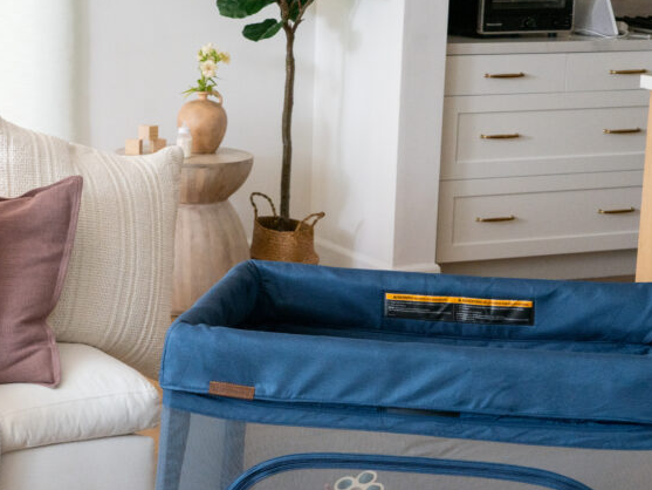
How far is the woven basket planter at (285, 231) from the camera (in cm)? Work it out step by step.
Edge pixels: (253, 216), (324, 216)
Physical size: about 24.8 cm
Size in pixels = 324 - 253 = 71 px
Focal length: about 1300 px
Distance = focal length * physical size / size in pixels = 1300 * 24.8 / 71 = 454.1 cm
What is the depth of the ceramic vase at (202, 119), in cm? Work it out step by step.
Edge pixels: (202, 91), (202, 155)
Physical size: about 20.8 cm
Size in pixels = 155 - 91 = 64 px
Distance = focal length * physical size / size in pixels = 1300 * 20.8 / 64 = 422.5 cm
